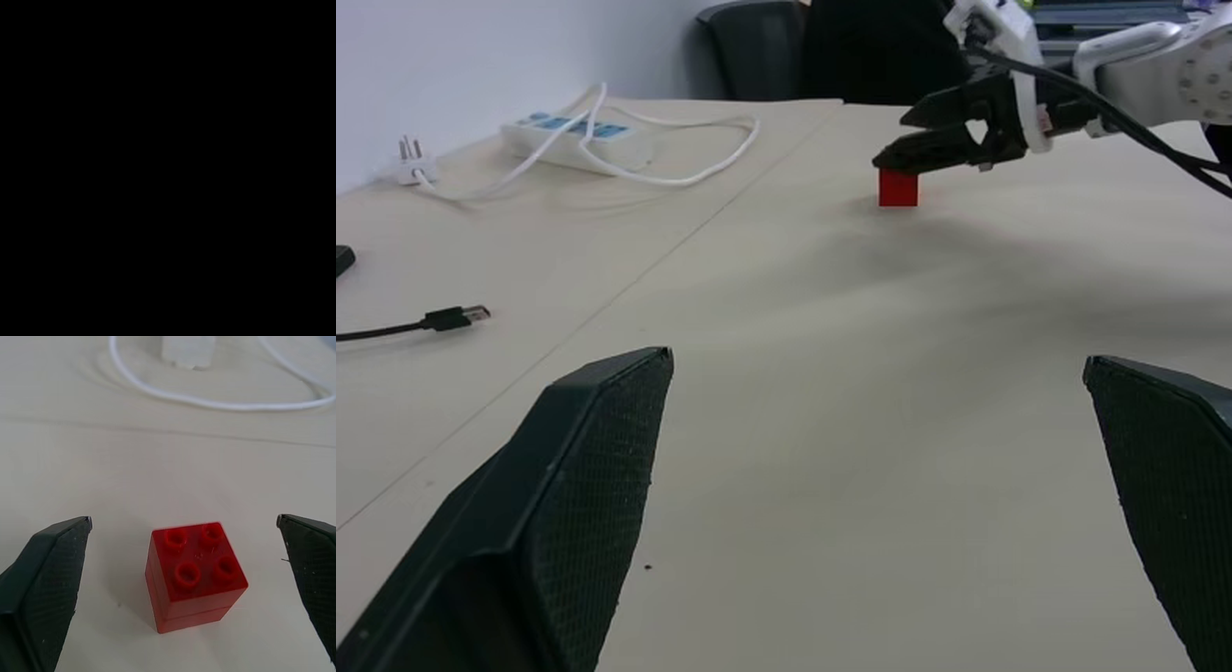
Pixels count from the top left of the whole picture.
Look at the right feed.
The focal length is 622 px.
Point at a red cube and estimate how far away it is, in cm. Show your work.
Pixel: (898, 190)
Edges: (879, 188), (918, 188)
Apparent size = 918 − 879 = 39 px
Real size ≈ 3.2 cm
Distance from the camera = focal length × real size / apparent size = 622 × 3.2 / 39 = 51.0 cm
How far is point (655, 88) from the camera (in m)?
0.92
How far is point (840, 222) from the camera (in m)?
0.49
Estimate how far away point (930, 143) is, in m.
0.45
